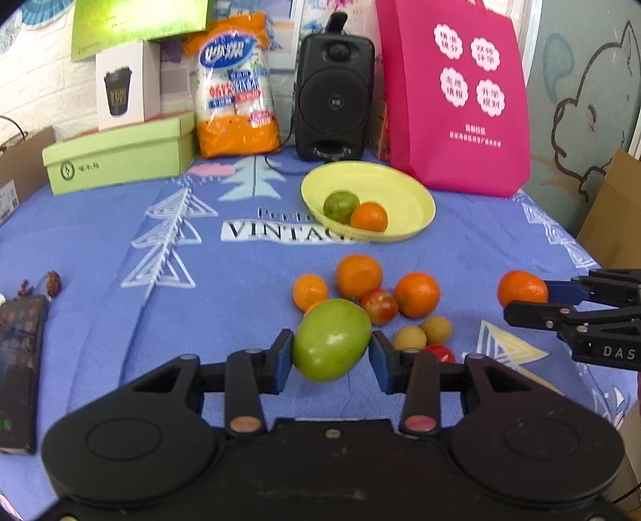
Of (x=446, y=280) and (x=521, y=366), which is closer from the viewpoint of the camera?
(x=521, y=366)

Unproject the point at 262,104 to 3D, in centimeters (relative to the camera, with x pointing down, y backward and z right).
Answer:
(-27.8, -45.7, -12.0)

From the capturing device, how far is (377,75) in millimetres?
497

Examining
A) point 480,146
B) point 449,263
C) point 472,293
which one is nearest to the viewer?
point 472,293

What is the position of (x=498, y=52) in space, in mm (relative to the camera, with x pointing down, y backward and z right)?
(-425, -415, 336)

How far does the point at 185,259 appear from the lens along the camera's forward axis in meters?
0.28

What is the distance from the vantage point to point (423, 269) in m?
0.32

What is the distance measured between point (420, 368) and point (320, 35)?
49.0cm

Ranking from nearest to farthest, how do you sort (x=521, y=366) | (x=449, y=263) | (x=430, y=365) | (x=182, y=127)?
(x=430, y=365) < (x=521, y=366) < (x=449, y=263) < (x=182, y=127)

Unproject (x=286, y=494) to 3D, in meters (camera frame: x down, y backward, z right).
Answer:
(0.040, -0.040, -0.008)

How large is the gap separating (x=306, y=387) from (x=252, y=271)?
0.13 m

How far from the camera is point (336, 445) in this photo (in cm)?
5.3

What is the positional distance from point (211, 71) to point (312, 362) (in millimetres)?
495

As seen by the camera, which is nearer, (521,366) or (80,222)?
(521,366)

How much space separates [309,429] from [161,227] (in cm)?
33.3

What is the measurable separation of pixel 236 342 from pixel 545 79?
0.94 m

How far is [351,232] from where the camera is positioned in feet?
1.11

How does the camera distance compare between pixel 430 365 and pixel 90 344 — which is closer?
pixel 430 365

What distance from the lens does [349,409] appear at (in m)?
0.18

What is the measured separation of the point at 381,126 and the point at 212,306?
0.43 m

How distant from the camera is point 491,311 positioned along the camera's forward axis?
0.890ft

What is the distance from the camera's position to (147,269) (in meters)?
0.26

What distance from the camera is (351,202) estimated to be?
1.147ft
